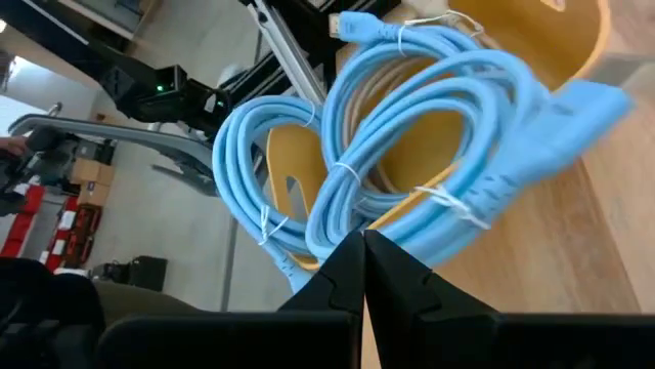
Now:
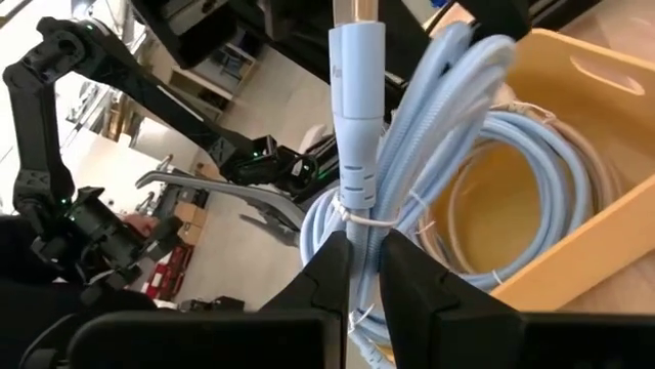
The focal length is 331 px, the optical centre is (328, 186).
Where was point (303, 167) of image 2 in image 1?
[217, 103]
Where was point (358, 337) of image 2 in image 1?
[271, 247]
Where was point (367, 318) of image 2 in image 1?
[283, 230]
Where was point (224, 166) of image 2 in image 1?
[122, 101]
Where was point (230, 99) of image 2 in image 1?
[131, 39]
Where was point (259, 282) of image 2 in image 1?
[181, 238]
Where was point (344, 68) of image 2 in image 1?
moved
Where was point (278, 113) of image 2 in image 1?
[190, 56]
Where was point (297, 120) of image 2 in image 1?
[212, 64]
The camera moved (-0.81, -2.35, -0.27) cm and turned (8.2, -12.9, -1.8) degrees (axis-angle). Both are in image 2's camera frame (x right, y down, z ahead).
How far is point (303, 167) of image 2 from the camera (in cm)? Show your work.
Match in image 1: (217, 103)
Lens distortion: small
Without the rotation = (217, 103) rotated by (-8.2, 12.9, 1.8) degrees = (299, 153)
Parallax in y = 153 - 167 = -14 px
Pixels from centre = 153 - 186 = -33 px
Depth = (focal length × move down - pixels from centre × move ahead) / parallax = (331 × (-2.35) - (-33) × (-0.27)) / (-14) = (-777.85 - 8.91) / (-14) = -786.76 / (-14) = 56.2 cm
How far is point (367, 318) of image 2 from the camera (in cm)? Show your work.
Match in image 1: (283, 230)
Lens distortion: small
Without the rotation = (283, 230) rotated by (-8.2, 12.9, 1.8) degrees = (356, 279)
Parallax in y = 279 - 318 = -39 px
Pixels from centre = 279 - 186 = 93 px
Depth = (focal length × move down - pixels from centre × move ahead) / parallax = (331 × (-2.35) - 93 × (-0.27)) / (-39) = (-777.85 - (-25.11)) / (-39) = -752.74 / (-39) = 19.3 cm
